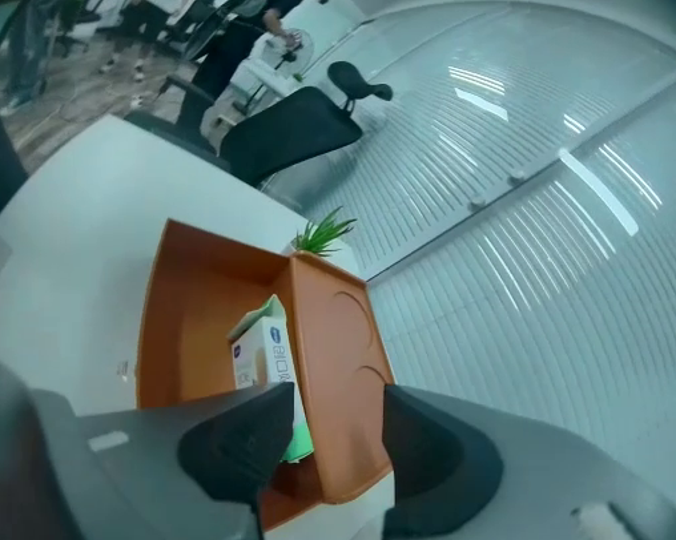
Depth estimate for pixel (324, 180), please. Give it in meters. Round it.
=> Approx. 0.87 m.
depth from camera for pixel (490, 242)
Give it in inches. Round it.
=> Approx. 14 in.
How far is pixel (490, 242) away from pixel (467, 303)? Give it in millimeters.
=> Approx. 132 mm.
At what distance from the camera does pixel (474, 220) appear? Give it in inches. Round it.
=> Approx. 15 in.
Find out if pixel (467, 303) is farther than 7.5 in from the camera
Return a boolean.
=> True
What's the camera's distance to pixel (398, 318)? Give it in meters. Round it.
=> Approx. 0.44 m.
